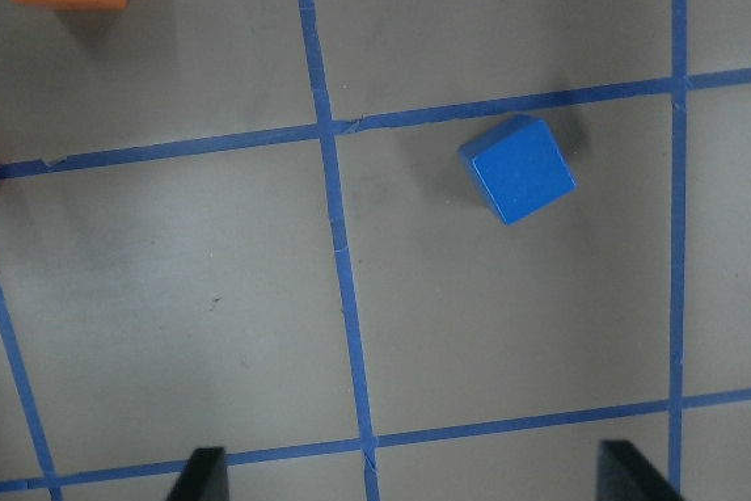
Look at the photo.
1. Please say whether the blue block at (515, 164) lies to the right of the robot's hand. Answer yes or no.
Yes.
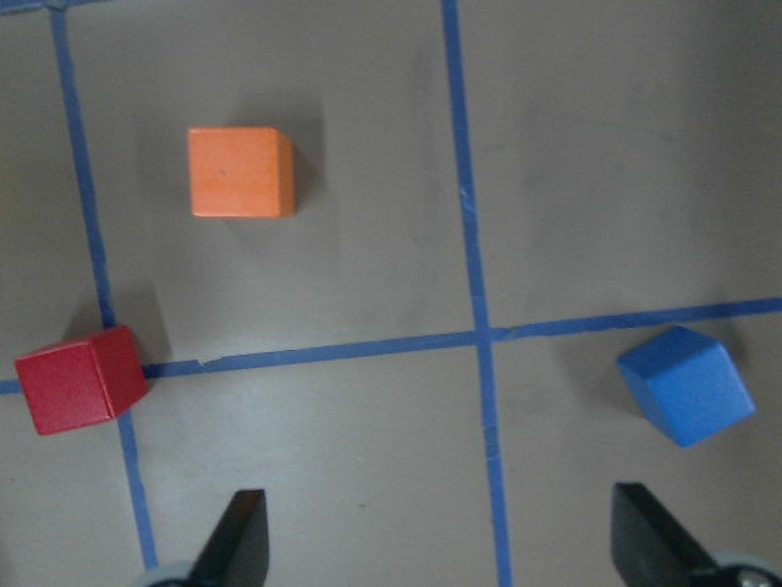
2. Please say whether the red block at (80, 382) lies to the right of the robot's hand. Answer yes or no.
No.
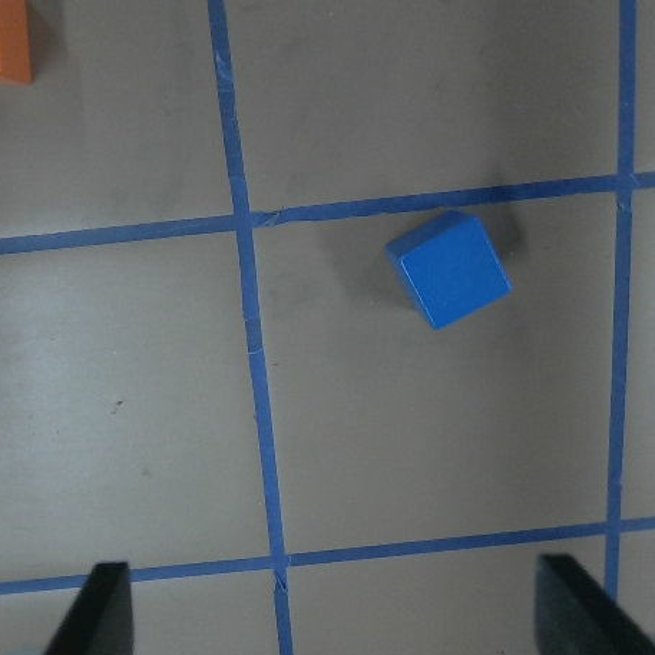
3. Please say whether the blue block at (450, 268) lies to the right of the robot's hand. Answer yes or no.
Yes.
